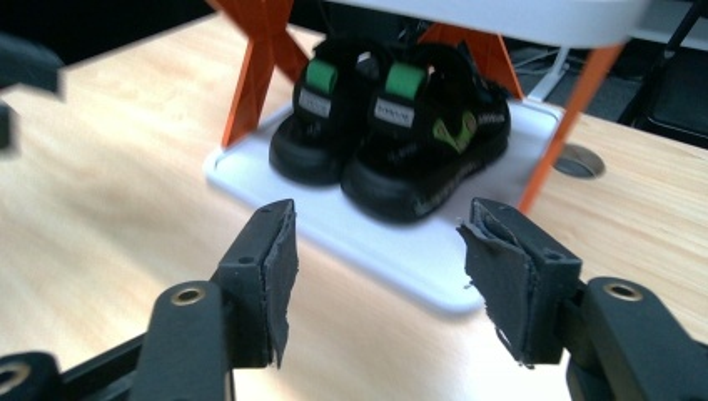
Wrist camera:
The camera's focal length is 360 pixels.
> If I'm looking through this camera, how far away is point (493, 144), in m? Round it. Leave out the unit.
0.29
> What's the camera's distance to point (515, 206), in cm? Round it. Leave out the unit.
27
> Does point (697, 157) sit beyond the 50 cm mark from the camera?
no
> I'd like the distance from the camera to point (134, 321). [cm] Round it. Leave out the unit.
22
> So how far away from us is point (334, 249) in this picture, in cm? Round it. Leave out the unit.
25
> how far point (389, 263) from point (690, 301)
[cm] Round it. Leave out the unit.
19
